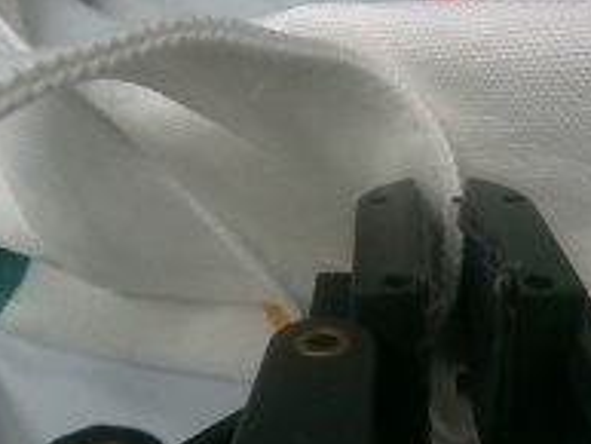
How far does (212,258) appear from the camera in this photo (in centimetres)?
9.7

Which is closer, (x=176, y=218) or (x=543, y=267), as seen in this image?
(x=543, y=267)

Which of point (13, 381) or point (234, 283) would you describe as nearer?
point (234, 283)

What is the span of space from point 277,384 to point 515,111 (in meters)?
0.044

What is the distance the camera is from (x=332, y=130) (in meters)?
0.088

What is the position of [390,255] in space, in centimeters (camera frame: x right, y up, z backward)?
(1.1, -0.4, -7.7)

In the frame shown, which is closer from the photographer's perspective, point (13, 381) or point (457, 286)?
point (457, 286)

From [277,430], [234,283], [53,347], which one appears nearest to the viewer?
[277,430]

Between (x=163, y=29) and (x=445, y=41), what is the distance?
0.034 metres

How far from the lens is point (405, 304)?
71mm

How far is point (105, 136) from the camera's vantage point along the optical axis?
0.085 metres

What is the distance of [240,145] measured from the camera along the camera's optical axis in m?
0.089

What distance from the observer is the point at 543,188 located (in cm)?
8.7

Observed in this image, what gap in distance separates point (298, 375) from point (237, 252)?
0.033 metres

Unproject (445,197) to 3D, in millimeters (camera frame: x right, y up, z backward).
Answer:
(21, 3, -89)

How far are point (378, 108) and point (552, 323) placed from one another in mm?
35

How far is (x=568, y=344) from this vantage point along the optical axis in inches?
2.68

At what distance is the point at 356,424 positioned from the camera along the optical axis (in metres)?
0.058

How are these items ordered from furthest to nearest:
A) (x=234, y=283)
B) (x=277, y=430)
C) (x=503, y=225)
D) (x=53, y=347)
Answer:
1. (x=53, y=347)
2. (x=234, y=283)
3. (x=503, y=225)
4. (x=277, y=430)

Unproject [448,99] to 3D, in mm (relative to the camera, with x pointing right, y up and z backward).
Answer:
(20, 16, -83)

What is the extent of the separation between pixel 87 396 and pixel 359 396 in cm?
7.4

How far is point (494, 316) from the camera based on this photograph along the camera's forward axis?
0.235ft

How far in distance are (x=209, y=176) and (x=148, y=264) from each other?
1.7cm
